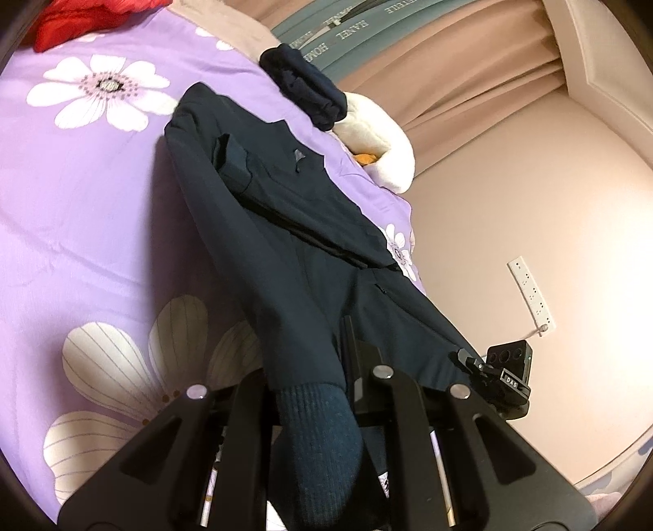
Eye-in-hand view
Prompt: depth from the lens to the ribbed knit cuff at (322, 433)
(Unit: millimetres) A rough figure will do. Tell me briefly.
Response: Roughly 57 millimeters from the viewpoint.

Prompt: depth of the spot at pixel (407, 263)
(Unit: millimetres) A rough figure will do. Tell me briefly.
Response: Roughly 902 millimeters from the viewpoint.

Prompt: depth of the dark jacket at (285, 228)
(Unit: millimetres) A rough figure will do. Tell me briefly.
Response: Roughly 372 millimeters from the viewpoint.

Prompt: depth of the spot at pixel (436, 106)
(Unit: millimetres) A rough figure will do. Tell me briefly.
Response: Roughly 1274 millimeters from the viewpoint.

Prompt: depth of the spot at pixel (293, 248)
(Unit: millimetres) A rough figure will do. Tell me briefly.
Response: Roughly 366 millimeters from the viewpoint.

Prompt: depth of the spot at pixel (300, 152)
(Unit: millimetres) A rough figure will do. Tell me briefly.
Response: Roughly 587 millimeters from the viewpoint.

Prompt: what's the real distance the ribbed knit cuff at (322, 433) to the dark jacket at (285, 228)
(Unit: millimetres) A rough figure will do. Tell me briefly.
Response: Around 334 millimeters.

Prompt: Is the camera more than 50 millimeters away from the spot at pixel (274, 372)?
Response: Yep.

